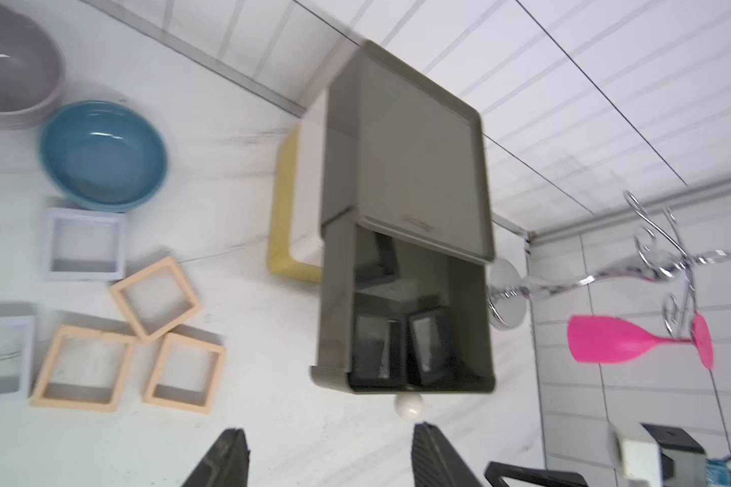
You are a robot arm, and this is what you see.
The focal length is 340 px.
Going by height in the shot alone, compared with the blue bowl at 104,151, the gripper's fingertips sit lower.
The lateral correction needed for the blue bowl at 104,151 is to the left.
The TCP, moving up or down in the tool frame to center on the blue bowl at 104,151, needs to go 5 millimetres up.
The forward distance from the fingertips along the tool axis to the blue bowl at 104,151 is 332 millimetres.
